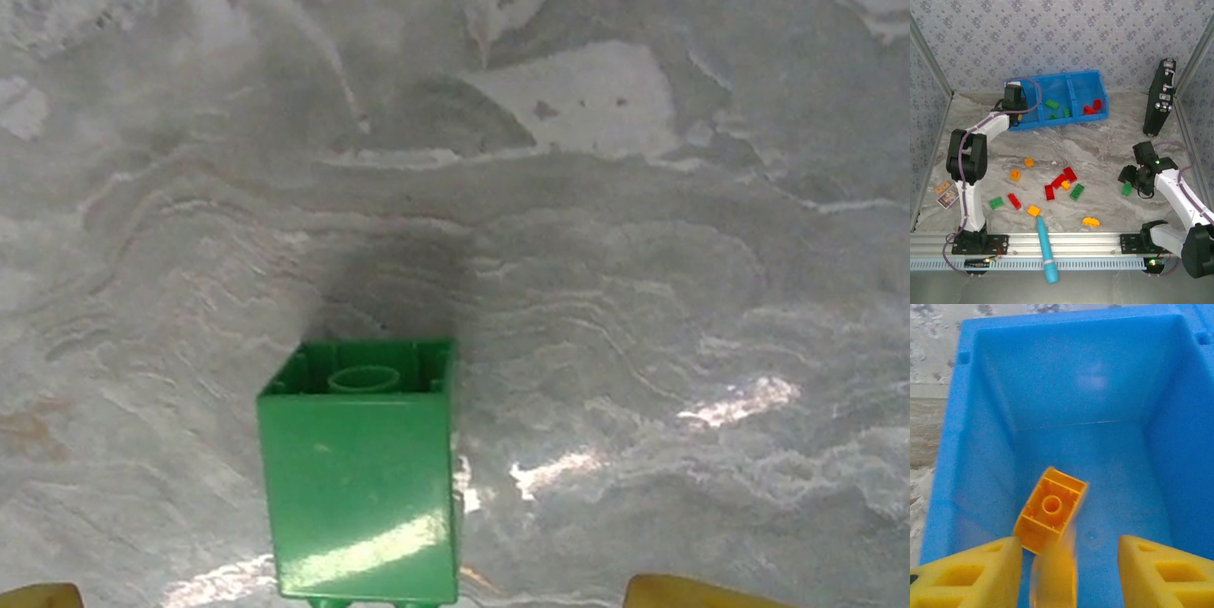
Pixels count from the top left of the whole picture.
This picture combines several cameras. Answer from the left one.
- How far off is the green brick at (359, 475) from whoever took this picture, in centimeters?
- The camera depth at the green brick at (359, 475) is 12.7 cm.
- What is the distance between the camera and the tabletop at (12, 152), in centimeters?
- The distance between the lens and the tabletop at (12, 152) is 15.5 cm.
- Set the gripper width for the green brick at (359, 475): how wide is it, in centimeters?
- The width of the green brick at (359, 475) is 3.2 cm.
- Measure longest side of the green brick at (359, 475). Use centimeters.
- Based on the photo, the length of the green brick at (359, 475) is estimated at 4.9 cm.
